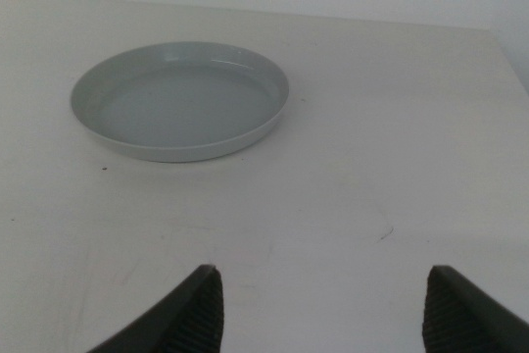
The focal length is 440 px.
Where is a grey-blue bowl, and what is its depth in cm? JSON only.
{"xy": [178, 98], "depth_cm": 41.2}
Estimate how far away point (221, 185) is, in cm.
33.2
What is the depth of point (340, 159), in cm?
36.4
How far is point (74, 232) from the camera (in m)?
0.289
